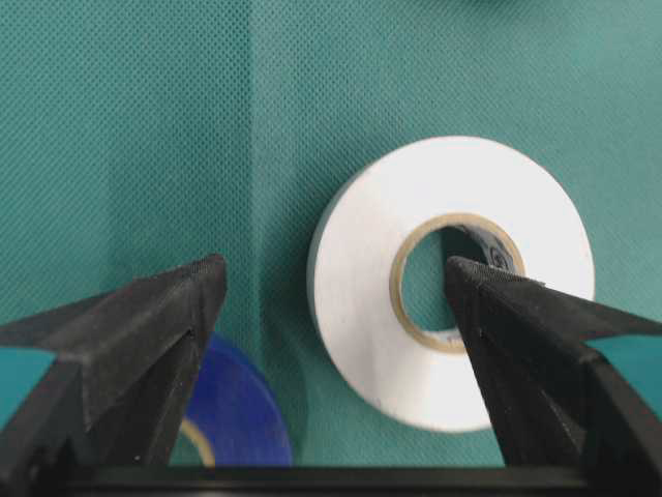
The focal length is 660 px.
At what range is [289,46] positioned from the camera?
0.182 meters

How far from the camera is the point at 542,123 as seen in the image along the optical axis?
0.194 m

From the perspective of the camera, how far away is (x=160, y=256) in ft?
0.578

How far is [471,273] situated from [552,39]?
0.089m

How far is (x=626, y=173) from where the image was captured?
0.197 meters

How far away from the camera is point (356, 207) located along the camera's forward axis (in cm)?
16.5

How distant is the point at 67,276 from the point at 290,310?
5.9 cm

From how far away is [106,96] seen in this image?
0.174 metres

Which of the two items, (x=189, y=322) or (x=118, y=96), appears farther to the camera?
(x=118, y=96)

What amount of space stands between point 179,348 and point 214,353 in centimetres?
1.8

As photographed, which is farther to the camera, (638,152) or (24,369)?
(638,152)

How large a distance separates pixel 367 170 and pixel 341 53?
40 mm

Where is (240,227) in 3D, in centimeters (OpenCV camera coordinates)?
(-2.2, -0.5, 17.9)

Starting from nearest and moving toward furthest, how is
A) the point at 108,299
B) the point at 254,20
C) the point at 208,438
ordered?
1. the point at 108,299
2. the point at 208,438
3. the point at 254,20

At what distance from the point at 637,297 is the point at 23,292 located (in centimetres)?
17.5

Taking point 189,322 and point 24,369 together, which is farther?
point 189,322

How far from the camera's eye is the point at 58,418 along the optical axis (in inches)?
3.57

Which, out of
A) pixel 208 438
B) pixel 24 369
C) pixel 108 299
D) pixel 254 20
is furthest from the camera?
pixel 254 20

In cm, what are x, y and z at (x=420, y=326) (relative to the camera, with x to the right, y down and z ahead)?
(2.9, 2.3, 18.8)

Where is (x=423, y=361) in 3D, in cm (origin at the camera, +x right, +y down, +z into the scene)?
(2.6, 3.0, 16.7)

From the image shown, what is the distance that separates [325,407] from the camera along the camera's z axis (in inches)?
7.19

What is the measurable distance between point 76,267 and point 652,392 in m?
0.138

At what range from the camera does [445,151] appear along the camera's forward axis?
16.9 cm
